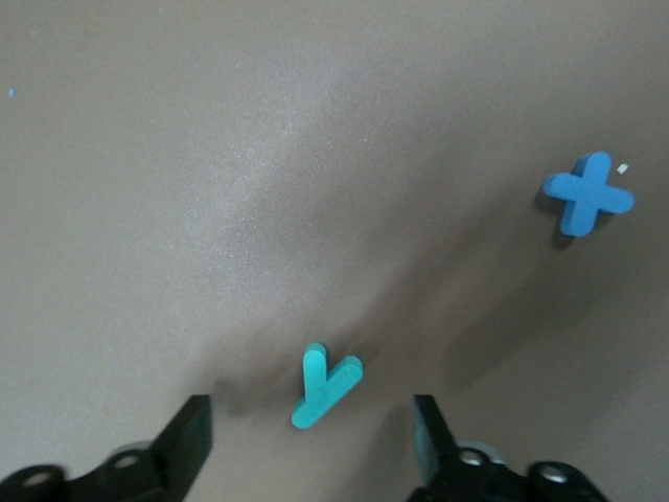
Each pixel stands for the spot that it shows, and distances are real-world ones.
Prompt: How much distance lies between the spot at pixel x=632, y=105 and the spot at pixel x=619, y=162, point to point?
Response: About 0.021 m.

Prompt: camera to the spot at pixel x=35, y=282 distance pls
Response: About 0.164 m.

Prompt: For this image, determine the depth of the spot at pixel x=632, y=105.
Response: About 0.147 m.

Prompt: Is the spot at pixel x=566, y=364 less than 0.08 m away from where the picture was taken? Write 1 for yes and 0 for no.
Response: 0

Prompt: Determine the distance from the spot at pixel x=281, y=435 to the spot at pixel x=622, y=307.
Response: About 0.146 m.

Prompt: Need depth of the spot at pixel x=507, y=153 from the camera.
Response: About 0.151 m.

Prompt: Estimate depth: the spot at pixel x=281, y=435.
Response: About 0.169 m.

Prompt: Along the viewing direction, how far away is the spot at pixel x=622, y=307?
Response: About 0.156 m.

